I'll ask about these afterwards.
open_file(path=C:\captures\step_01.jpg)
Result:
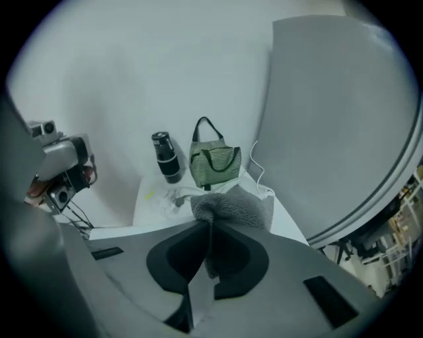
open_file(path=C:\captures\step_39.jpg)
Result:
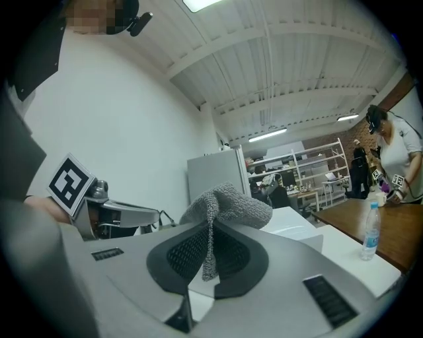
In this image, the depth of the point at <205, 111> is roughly 87.9 inches.
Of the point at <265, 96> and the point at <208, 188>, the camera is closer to the point at <208, 188>.
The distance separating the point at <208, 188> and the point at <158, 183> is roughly 20.2 inches.
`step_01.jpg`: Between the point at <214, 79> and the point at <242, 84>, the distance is 6.6 inches.
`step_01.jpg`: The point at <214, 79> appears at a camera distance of 16.1 inches.
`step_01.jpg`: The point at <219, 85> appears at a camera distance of 17.1 inches.
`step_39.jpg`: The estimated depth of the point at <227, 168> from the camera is 41.6 inches.
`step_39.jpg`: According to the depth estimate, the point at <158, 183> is 35.8 inches from the camera.
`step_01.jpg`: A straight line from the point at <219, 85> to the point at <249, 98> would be 8.1 inches long.
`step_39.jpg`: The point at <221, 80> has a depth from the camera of 67.8 inches.
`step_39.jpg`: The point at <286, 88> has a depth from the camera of 71.5 inches.
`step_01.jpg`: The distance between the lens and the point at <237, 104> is 20.5 inches.
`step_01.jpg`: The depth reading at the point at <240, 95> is 19.4 inches.
